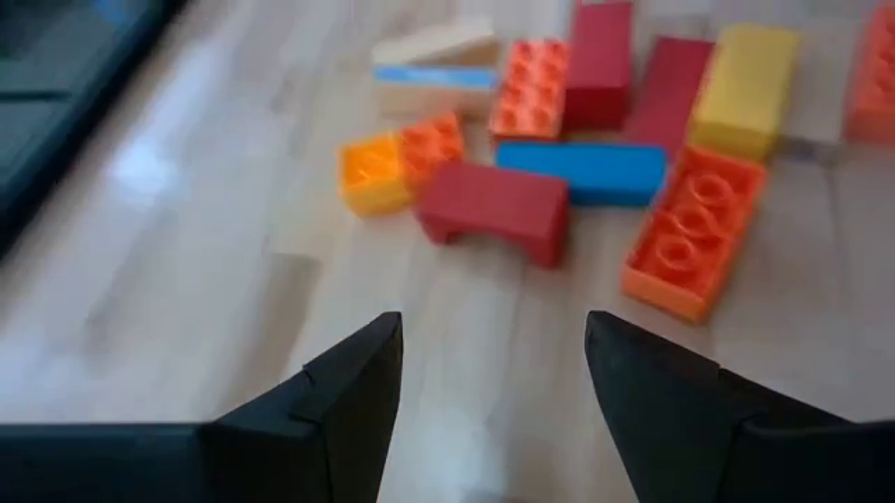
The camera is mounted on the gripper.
Input: is the orange block seen at column 678, row 263 thinner than 50 mm across
Output: Yes.
Input: Does the yellow block seen at column 737, row 116 fit in 55 mm of space side to side?
Output: Yes.
Input: Compute the real length of the orange block seen at column 678, row 263. (in mm) Roughly is fine.
Output: 66 mm.
Input: Between the orange block seen at column 678, row 263 and the yellow block seen at column 737, row 116, how far is it (mm)? Roughly is fine.
Output: 66 mm.
Input: The orange block seen at column 678, row 263 and the blue block seen at column 613, row 173: which of them is farther from the lens?
Output: The blue block.
